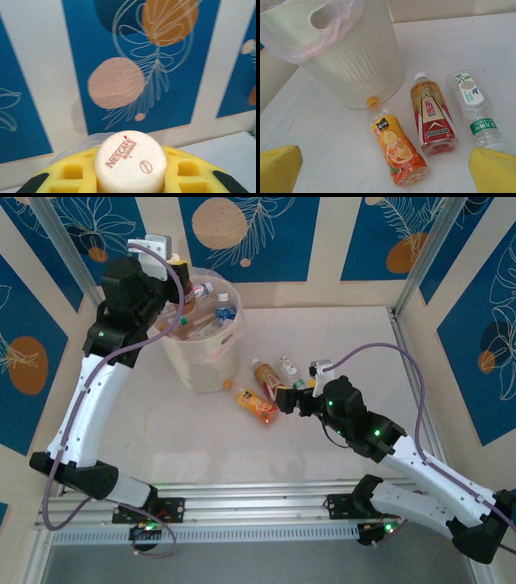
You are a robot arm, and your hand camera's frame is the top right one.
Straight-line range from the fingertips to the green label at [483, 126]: 254mm.
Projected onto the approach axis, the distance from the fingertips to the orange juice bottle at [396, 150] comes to 154mm.
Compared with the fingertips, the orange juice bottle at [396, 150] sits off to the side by 22mm to the right.
